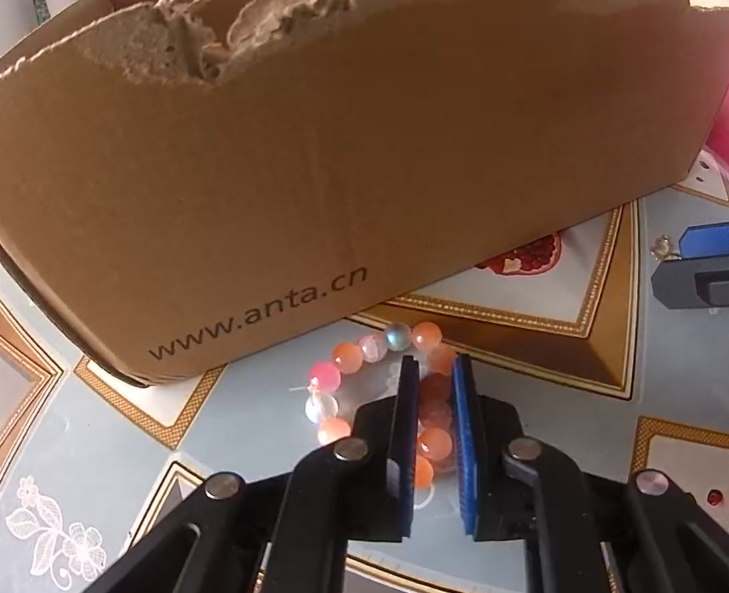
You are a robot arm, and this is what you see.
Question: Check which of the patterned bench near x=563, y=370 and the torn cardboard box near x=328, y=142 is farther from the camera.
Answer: patterned bench

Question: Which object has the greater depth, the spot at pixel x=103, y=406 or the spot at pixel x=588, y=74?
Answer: spot at pixel x=103, y=406

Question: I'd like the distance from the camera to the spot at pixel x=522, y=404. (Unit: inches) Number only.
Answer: 4.8

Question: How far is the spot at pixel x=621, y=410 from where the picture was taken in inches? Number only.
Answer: 4.5

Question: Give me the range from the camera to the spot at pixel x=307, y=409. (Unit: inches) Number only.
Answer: 5.0

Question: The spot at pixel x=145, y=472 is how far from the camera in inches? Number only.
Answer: 4.6

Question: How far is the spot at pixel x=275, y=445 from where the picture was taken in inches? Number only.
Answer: 4.8

